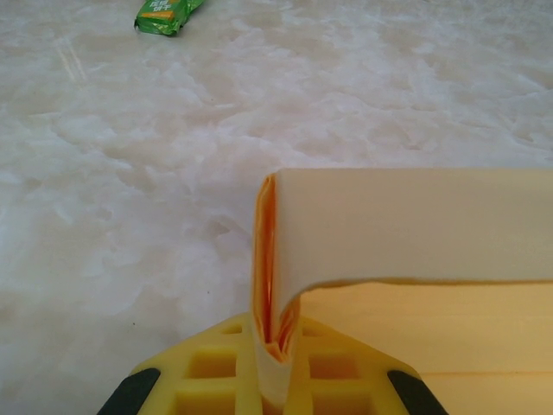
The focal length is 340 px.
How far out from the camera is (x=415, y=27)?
0.33 meters

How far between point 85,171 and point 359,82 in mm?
214

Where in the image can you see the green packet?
(164, 13)

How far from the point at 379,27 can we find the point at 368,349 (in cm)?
34.2

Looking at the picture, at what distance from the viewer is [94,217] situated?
0.19 meters

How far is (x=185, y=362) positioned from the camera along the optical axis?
0.07m

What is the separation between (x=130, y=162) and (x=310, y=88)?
0.15 metres

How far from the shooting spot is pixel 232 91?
0.868 ft

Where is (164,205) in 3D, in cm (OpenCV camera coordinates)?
(-6.3, -0.3, 20.0)

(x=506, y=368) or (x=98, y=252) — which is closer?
(x=506, y=368)

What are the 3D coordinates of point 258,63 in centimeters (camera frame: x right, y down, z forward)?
(-1.0, -12.4, 28.7)

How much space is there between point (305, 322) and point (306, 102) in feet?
0.67

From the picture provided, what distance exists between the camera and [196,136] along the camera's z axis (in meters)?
0.23

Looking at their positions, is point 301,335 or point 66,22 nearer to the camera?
point 301,335

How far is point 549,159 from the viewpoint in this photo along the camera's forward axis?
0.23 meters

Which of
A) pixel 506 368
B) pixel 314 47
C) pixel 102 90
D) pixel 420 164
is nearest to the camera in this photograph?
pixel 506 368

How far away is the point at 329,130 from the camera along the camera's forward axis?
24.1cm

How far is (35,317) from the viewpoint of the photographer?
0.16 m
